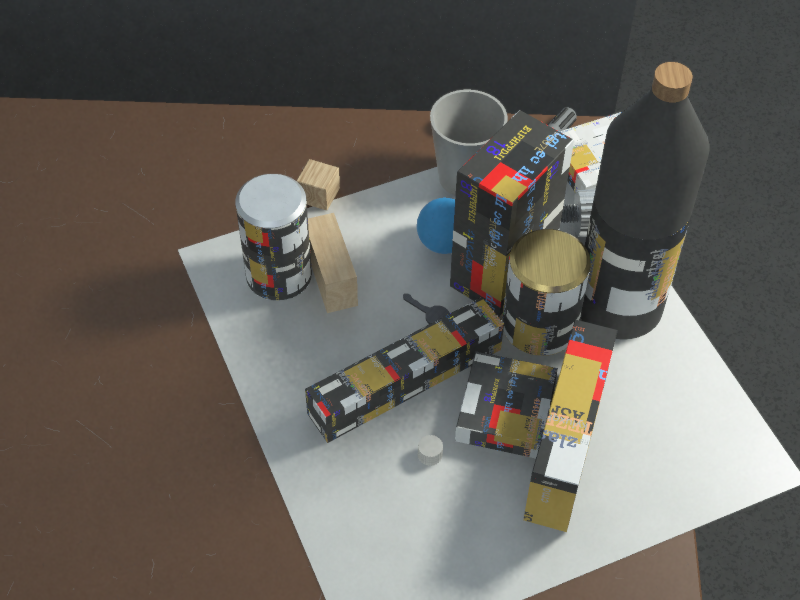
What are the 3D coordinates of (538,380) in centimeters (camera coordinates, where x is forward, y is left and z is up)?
(122.5, -12.8, -7.5)

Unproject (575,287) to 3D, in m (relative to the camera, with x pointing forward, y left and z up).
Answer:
(1.191, -0.158, 0.011)

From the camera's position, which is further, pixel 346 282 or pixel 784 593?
pixel 784 593

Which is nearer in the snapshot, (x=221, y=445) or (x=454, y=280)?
(x=221, y=445)

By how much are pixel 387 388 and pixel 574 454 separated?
0.190 metres

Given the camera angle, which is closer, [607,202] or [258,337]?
[607,202]

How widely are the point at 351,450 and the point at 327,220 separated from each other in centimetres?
24.0

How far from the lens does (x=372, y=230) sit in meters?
1.364

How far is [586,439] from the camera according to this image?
1.117m

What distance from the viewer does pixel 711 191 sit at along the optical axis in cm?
220.0

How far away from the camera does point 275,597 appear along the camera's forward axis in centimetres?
112.6

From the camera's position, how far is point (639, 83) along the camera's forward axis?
234.9cm

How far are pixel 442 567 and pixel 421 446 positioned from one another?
113mm

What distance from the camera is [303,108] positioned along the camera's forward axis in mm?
1467

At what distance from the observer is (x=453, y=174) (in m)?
1.360

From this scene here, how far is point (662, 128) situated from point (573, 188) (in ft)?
1.048

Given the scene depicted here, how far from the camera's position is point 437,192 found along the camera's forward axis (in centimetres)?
139.5
